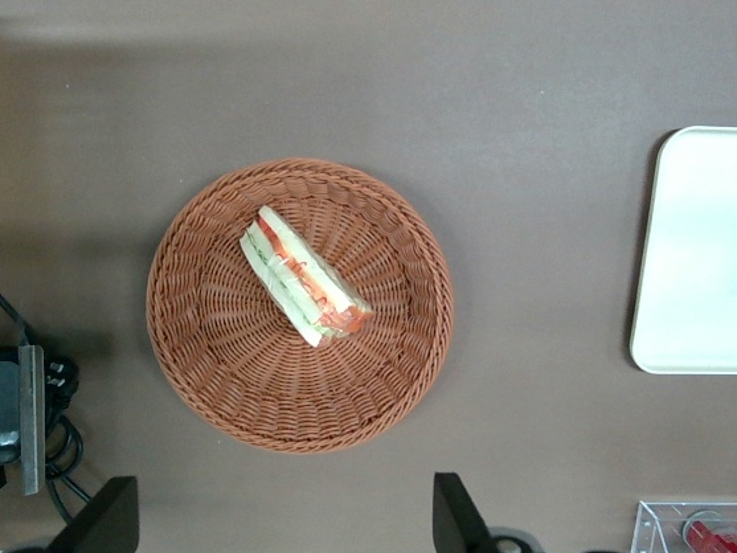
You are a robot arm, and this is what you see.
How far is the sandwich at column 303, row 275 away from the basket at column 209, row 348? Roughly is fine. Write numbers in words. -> seventeen centimetres
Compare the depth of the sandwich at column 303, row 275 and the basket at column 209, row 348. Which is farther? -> the basket
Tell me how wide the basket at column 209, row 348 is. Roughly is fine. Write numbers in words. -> twenty-nine centimetres
